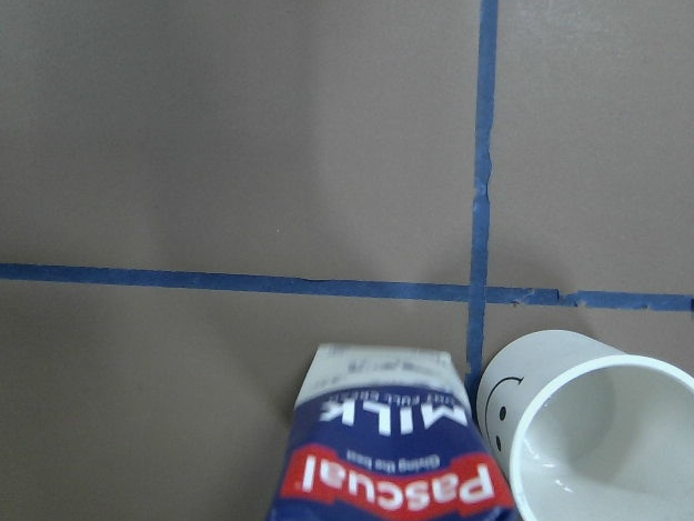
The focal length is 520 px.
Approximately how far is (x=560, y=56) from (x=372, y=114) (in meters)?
0.112

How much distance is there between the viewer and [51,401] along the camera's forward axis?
30.9 centimetres

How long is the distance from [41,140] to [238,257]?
134mm

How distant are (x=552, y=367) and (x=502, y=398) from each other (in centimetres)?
3.5

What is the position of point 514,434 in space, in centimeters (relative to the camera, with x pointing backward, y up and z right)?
(-22.4, -7.6, 7.3)

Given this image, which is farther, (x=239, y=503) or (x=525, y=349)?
(x=239, y=503)

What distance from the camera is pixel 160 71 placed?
299 mm

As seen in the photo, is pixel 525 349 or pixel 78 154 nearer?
pixel 525 349

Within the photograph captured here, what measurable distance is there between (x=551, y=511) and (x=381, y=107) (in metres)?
0.231

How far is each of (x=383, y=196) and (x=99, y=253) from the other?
0.171 m

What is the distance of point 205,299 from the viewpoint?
0.999ft

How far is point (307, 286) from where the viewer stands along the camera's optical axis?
303 millimetres

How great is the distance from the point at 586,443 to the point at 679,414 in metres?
0.067

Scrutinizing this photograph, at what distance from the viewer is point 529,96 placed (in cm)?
29.6

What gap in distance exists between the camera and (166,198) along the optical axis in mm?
303

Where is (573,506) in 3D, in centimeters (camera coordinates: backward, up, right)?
(-26.7, -12.7, 11.8)

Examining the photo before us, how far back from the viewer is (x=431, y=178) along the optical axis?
299mm

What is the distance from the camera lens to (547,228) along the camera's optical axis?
0.981ft

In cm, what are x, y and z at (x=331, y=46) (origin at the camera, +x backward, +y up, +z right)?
(-29.7, 12.3, -0.9)

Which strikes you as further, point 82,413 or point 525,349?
point 82,413

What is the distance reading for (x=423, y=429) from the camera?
0.710ft
